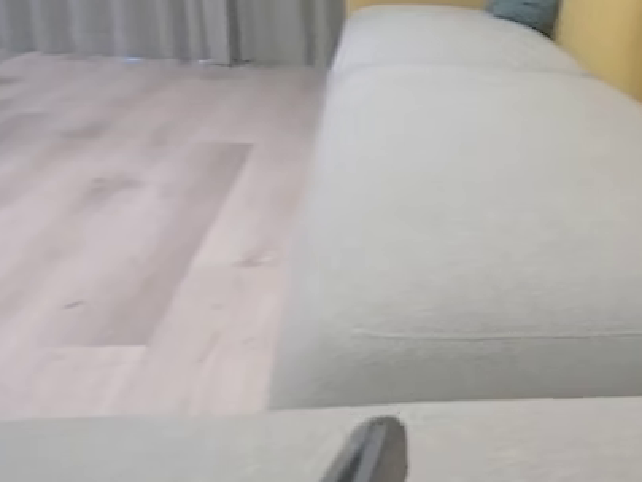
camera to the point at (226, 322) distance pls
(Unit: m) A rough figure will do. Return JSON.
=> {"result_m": 1.4}
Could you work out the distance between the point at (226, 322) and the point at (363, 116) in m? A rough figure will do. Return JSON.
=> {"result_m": 0.4}
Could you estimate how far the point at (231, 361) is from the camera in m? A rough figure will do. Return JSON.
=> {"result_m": 1.2}
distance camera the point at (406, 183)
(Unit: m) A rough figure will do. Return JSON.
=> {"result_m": 0.8}
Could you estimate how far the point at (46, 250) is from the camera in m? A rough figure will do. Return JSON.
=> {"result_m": 1.7}
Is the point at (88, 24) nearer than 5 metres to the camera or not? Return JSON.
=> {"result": true}
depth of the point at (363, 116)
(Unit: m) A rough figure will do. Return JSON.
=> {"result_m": 1.1}
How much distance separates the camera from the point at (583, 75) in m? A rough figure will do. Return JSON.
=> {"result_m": 1.5}
